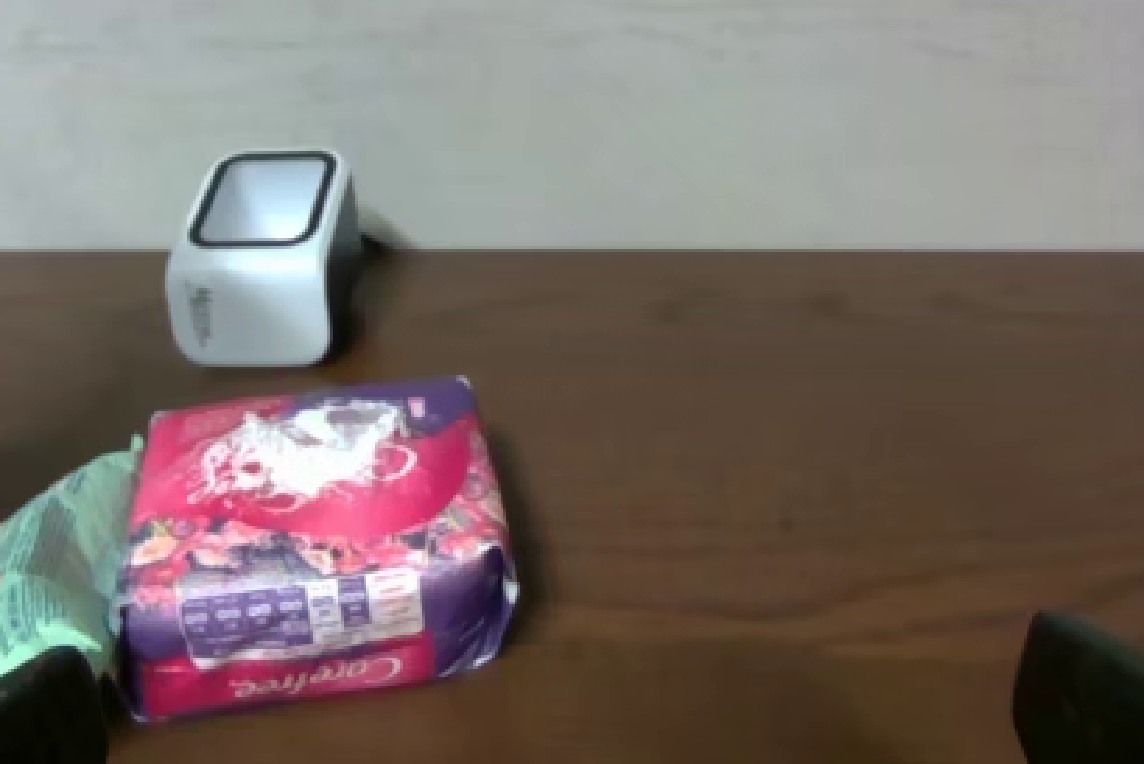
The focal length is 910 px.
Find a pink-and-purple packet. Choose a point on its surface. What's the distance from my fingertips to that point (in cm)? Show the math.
Where the fingertips would meet: pixel (535, 716), depth ≈ 9.5 cm
Pink-and-purple packet: pixel (317, 572), depth ≈ 28.1 cm
Forward = object depth − fingertip depth = 28.1 − 9.5 = 18.6 cm
Right of the fingertips ≈ -6.8 cm
Down from the fingertips ≈ 2.4 cm
Straight-line distance = √(forward² + right² + down²) = √(18.6² + (-6.8)² + 2.4²) = 19.9 cm
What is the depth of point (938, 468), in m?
0.393
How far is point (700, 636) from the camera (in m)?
0.319
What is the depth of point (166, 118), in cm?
59.2
